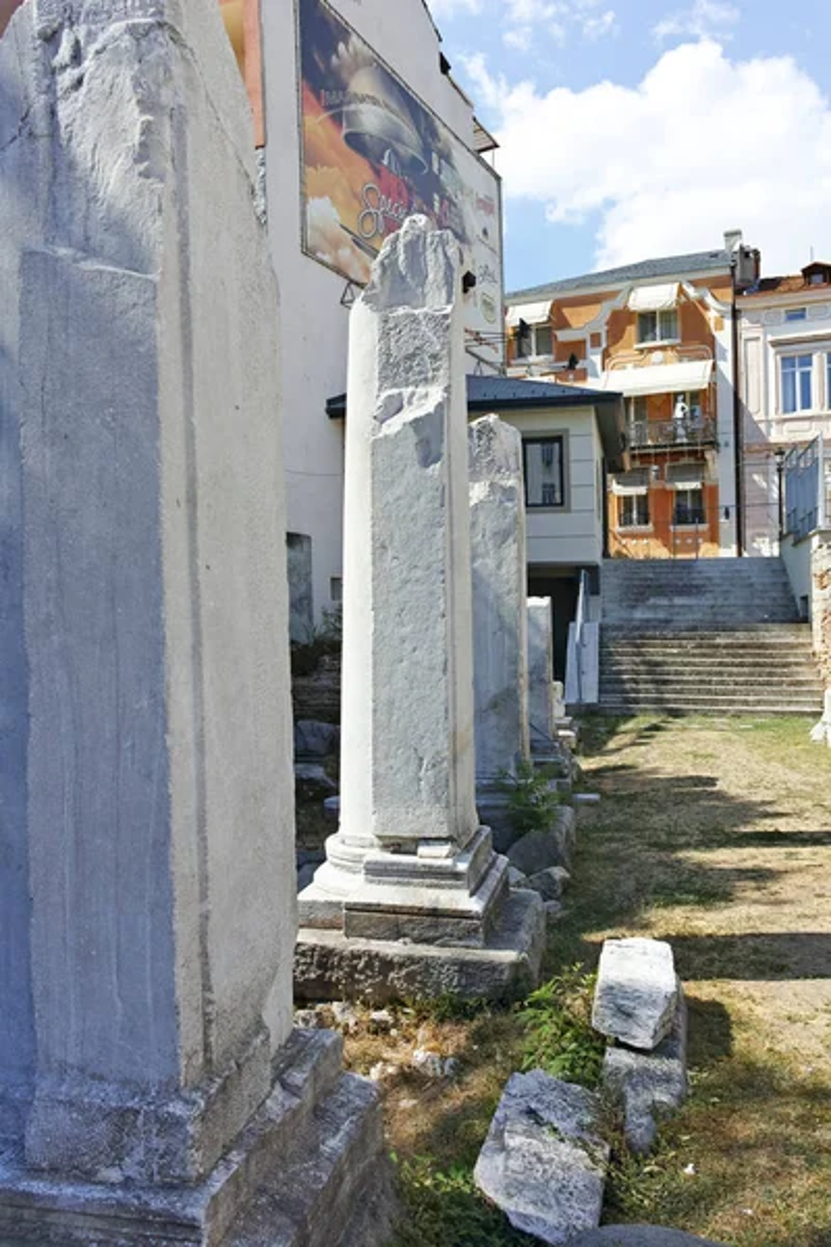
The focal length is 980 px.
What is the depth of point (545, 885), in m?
5.732
